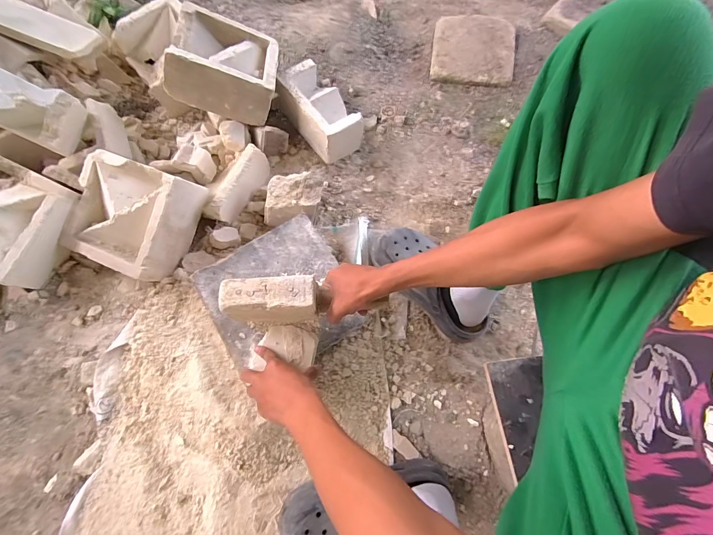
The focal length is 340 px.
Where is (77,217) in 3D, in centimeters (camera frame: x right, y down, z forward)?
(-51.9, -9.3, 62.4)

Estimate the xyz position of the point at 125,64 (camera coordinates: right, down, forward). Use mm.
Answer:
(-551, -484, 800)

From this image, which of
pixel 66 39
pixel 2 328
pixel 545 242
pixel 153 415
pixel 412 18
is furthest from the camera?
pixel 412 18

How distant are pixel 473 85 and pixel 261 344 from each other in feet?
2.523

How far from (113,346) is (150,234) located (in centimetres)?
21.3

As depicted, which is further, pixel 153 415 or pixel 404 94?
pixel 404 94

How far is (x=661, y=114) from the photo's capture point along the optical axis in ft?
0.928

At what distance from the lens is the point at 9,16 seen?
2.183ft

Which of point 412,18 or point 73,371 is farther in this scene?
point 412,18

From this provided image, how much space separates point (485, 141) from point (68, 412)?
1009mm

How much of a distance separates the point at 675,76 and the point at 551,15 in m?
0.803

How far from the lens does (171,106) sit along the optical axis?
787 mm

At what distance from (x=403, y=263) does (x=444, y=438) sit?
0.367 meters

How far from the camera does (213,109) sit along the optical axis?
2.288 ft

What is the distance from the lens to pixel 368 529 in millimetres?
238

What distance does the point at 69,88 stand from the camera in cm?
75.9

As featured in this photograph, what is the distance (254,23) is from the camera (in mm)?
886

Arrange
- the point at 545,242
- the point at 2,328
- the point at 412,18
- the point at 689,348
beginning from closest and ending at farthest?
the point at 689,348, the point at 545,242, the point at 2,328, the point at 412,18

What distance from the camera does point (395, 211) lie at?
2.459 feet

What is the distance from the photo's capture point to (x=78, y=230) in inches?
24.85

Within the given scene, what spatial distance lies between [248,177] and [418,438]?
0.600m

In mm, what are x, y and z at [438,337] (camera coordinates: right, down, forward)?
(162, 139, 664)

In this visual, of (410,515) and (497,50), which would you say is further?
(497,50)
